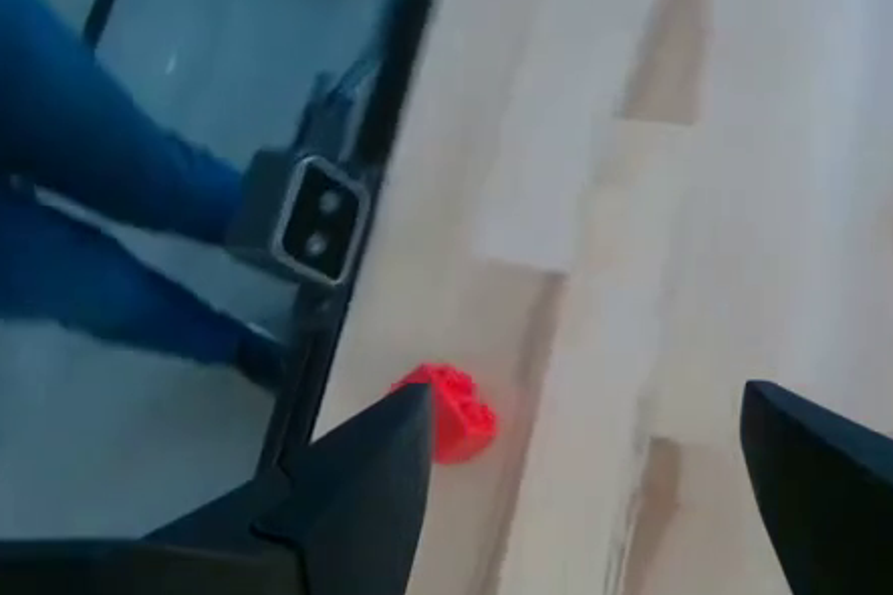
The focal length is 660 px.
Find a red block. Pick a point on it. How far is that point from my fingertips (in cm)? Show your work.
Where the fingertips would meet: at (596, 409), depth ≈ 10.9 cm
Red block: at (464, 416), depth ≈ 23.3 cm
Ahead = object depth - fingertip depth = 23.3 - 10.9 = 12.4 cm
Right of the fingertips ≈ -3.5 cm
Down from the fingertips ≈ 2.4 cm
Straight-line distance = sqrt(ahead^2 + right^2 + down^2) = sqrt(12.4^2 + (-3.5)^2 + 2.4^2) = 13.1 cm
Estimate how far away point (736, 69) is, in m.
0.27
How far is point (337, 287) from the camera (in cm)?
28.2
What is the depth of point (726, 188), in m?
0.25
